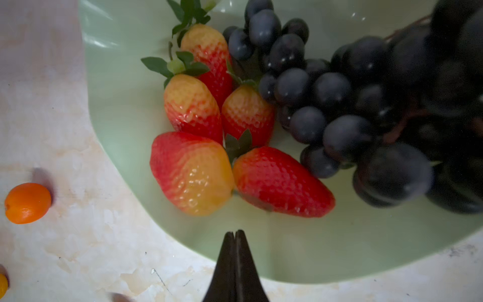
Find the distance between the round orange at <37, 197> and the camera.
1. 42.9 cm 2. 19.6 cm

2

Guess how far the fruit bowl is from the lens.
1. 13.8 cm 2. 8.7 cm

2

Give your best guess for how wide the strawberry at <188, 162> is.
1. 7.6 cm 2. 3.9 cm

2

